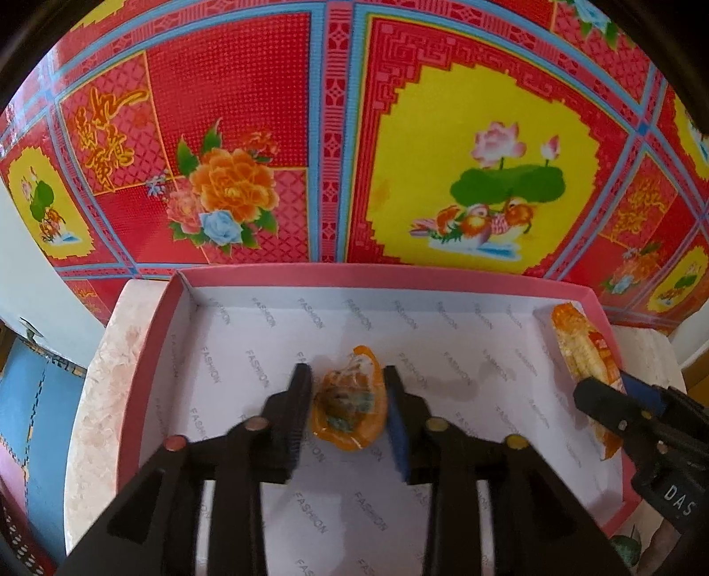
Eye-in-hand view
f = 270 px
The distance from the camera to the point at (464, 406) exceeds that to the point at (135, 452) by 4.6 cm.
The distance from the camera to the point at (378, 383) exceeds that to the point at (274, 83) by 4.1 cm.
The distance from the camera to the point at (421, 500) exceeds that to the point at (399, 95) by 2.4 cm.
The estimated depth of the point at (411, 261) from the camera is 14.2 cm.
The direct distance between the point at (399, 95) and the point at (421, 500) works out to 16.6 cm.
